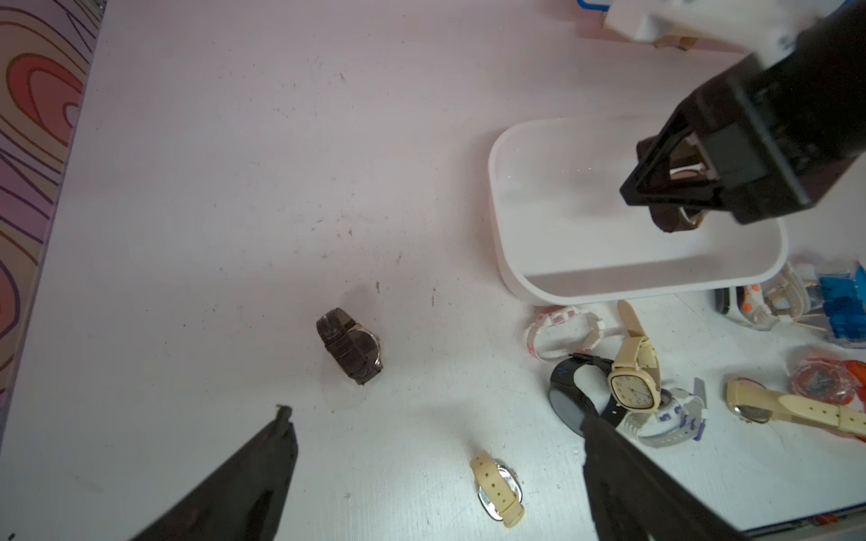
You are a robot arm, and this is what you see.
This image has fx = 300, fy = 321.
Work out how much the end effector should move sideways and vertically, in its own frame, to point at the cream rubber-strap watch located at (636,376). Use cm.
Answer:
Move the gripper 15.9 cm right and 9.2 cm down.
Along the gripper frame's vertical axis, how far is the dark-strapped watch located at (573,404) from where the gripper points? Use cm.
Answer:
The up/down move of the end effector in its own frame that lines it up with the dark-strapped watch located at (573,404) is 10.5 cm down.
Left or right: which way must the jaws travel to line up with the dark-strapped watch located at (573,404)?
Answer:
Right, that's it.
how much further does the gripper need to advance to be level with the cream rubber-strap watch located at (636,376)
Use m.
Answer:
0.113 m forward.
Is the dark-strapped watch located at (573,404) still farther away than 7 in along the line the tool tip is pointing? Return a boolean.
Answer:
False
